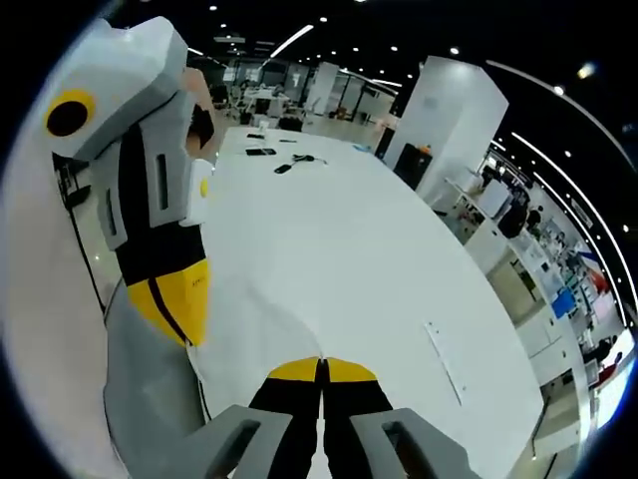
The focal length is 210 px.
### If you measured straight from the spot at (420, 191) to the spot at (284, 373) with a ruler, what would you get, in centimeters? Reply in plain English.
A string stretched from the spot at (420, 191) to the spot at (284, 373) would measure 288.8 cm.

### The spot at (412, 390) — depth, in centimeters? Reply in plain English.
The spot at (412, 390) has a depth from the camera of 38.1 cm.

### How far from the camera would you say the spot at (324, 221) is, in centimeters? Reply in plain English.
Measured from the camera, the spot at (324, 221) is 72.0 cm away.

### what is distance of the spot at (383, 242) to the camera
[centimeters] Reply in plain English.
The spot at (383, 242) is at a depth of 72.7 cm.

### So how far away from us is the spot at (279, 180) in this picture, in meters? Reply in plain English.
The distance between the lens and the spot at (279, 180) is 0.836 m.

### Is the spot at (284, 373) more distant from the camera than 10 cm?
no

